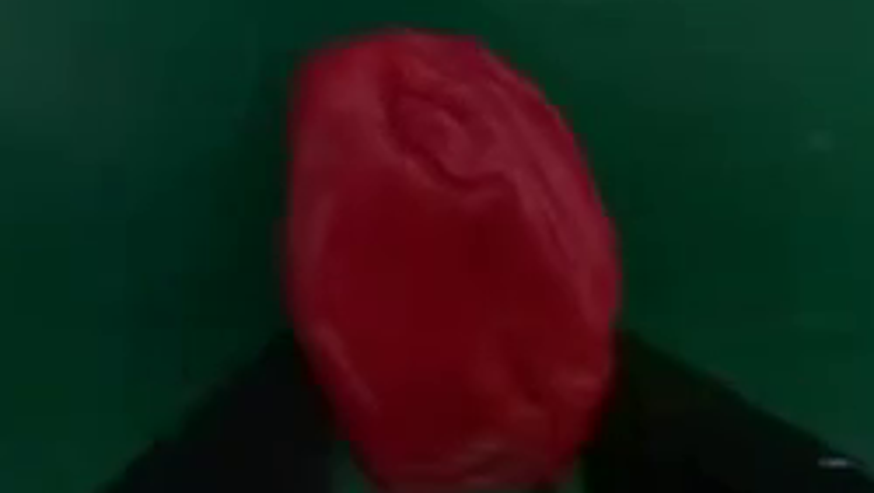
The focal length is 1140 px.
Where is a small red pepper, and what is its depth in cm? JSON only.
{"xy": [449, 256], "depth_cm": 9.2}
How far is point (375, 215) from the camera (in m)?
0.093
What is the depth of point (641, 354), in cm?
9.9
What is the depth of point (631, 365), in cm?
9.6
